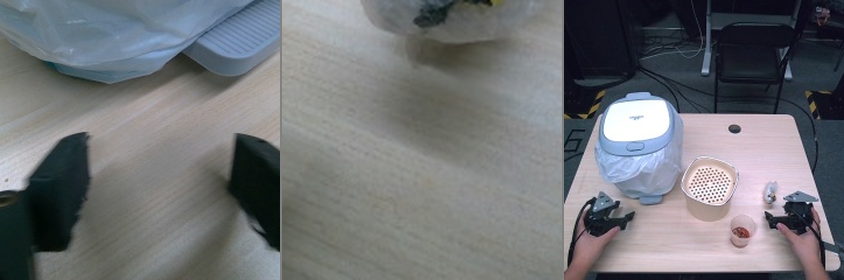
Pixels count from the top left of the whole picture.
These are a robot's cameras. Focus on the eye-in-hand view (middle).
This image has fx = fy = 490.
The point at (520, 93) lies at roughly 10.7 centimetres from the camera.
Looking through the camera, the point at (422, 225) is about 9.8 centimetres away.
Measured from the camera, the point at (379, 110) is 10.8 centimetres away.
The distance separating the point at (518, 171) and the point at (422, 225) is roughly 2.2 centimetres.
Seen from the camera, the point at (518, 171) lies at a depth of 10.1 centimetres.
